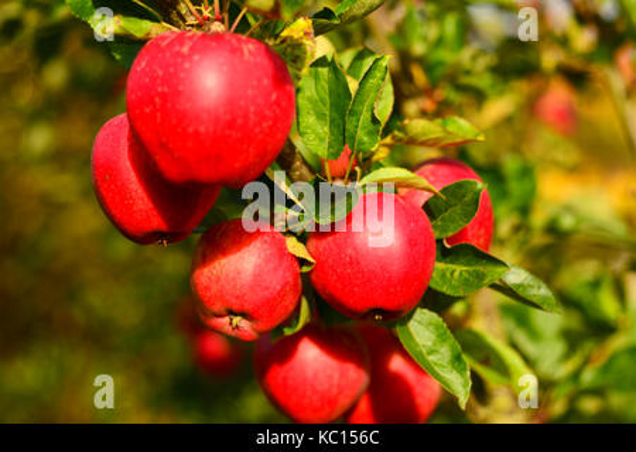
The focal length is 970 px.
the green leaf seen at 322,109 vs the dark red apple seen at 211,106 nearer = The dark red apple
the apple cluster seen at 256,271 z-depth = 481mm
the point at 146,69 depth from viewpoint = 433mm
